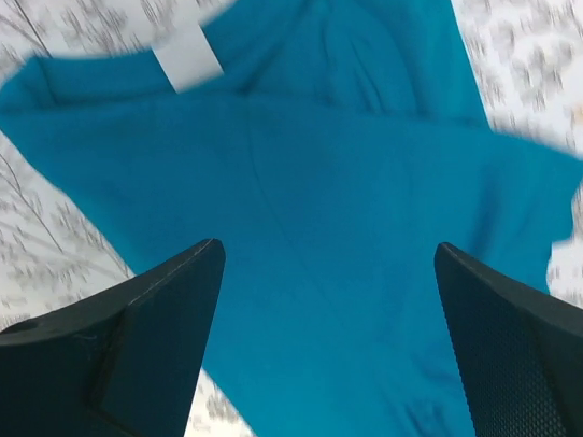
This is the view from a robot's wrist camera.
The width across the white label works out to 2.6 cm.
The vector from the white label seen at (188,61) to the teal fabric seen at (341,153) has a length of 8.9 cm.
